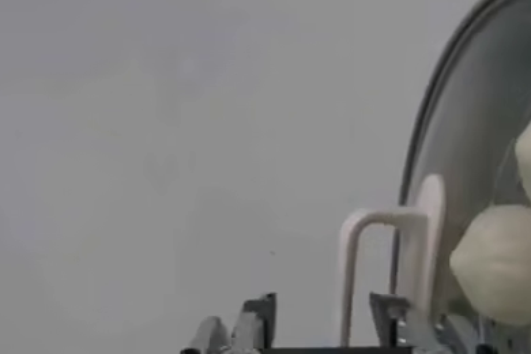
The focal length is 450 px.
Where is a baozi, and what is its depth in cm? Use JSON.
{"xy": [501, 260], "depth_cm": 26.0}
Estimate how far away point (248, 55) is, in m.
0.517
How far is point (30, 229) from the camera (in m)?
0.544
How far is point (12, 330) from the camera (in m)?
0.562
